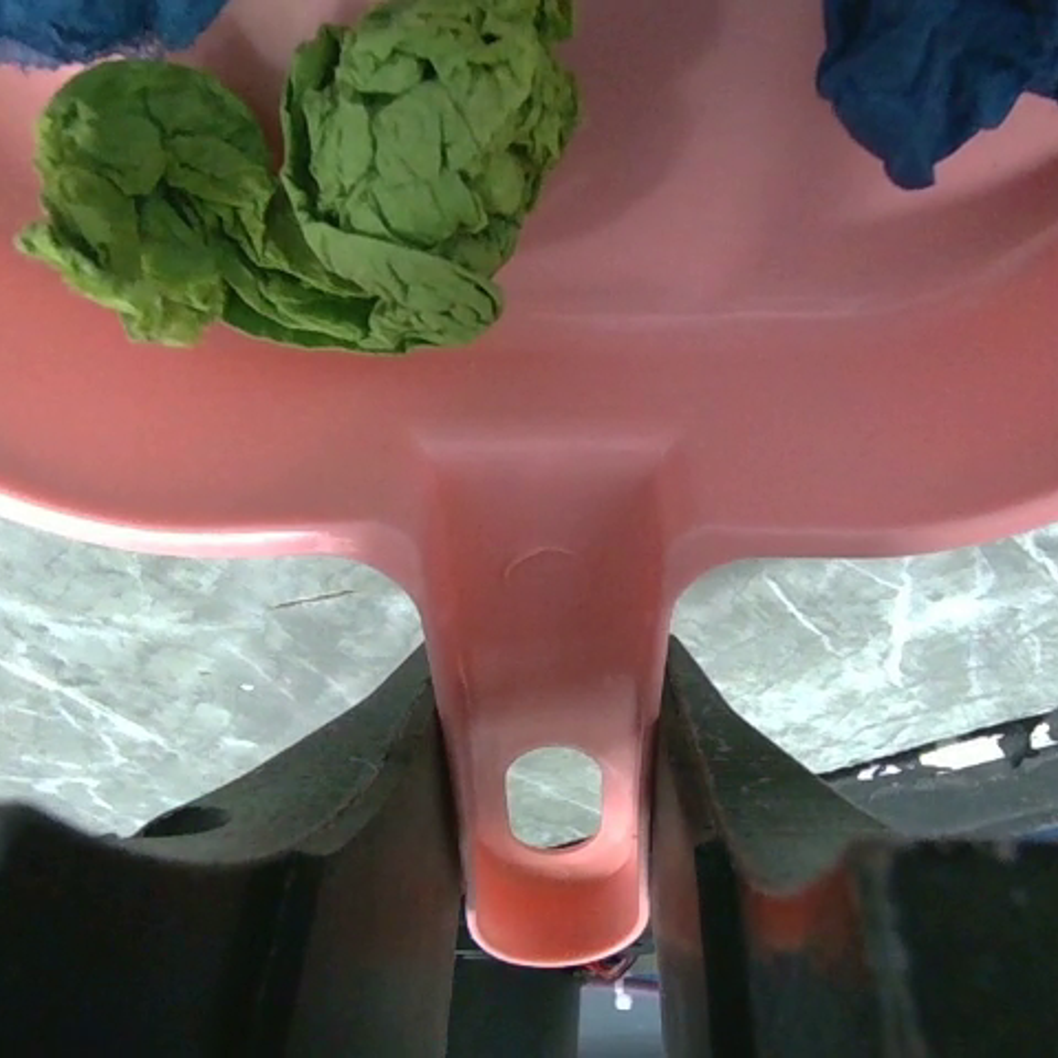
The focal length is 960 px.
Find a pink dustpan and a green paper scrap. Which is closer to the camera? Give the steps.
Pink dustpan: at (812, 362), depth ≈ 11.2 cm
Green paper scrap: at (338, 252), depth ≈ 8.9 cm
Compare the depths: 8.9 < 11.2
Answer: green paper scrap
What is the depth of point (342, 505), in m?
0.10
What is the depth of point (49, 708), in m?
0.23
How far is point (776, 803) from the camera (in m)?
0.08
